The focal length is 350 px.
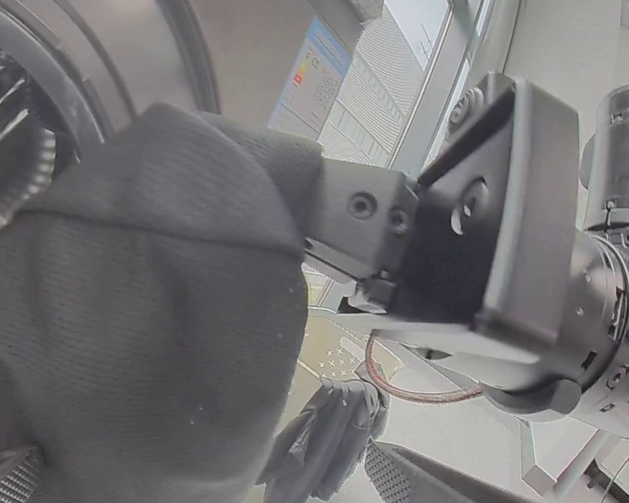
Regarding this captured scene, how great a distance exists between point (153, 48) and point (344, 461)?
622 millimetres

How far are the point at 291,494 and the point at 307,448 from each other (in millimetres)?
102

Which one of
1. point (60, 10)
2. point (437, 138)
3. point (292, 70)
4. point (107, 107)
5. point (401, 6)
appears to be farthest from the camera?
point (437, 138)

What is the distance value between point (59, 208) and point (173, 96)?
5.70 inches

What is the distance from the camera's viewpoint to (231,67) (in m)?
0.20

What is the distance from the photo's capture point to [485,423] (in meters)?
1.84

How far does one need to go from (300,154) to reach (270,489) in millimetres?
616

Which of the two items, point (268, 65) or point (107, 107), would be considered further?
point (268, 65)

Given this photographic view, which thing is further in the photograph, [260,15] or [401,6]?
[401,6]

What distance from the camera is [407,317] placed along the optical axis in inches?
3.76

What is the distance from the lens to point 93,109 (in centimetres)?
14.7

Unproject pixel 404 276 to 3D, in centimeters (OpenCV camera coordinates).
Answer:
(2.5, 0.7, 9.9)

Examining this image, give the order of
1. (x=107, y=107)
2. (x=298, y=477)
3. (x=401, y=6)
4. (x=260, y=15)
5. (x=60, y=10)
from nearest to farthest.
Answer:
(x=60, y=10) < (x=107, y=107) < (x=260, y=15) < (x=298, y=477) < (x=401, y=6)

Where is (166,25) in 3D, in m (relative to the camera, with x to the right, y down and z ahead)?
(-0.072, -0.127, 0.158)

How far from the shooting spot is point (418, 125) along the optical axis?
1915mm

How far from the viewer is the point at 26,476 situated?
0.06 meters

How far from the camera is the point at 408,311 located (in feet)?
0.32

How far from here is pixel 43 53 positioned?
0.11 meters

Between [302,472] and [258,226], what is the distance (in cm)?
56.2

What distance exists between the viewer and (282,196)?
0.09 metres

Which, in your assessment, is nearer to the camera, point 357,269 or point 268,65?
point 357,269

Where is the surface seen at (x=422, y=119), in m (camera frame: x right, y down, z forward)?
(0.621, -0.715, 1.915)

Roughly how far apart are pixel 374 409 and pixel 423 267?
57.8cm
